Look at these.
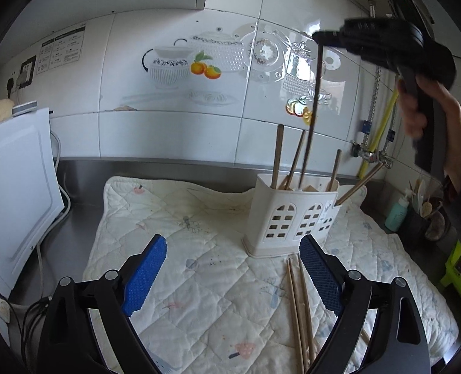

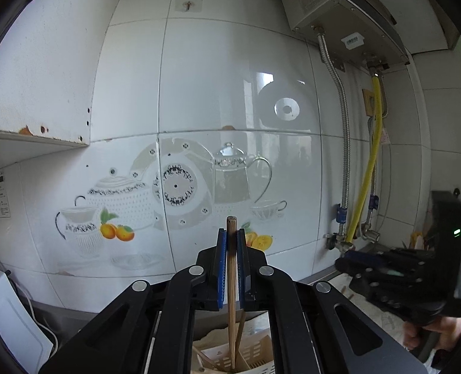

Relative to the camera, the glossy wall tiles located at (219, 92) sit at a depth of 28.9 cm.
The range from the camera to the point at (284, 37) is 30.7 cm.
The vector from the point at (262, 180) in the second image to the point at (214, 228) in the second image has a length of 12.3 cm.
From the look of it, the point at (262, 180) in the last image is 33.6 cm from the camera.
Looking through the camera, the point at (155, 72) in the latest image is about 24.9 cm away.
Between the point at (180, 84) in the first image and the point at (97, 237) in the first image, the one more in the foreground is the point at (97, 237) in the first image.
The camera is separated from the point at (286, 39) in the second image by 31.0 cm.
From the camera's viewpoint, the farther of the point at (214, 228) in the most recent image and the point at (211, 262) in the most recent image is the point at (214, 228) in the most recent image.
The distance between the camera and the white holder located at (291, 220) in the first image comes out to 29.6 cm.
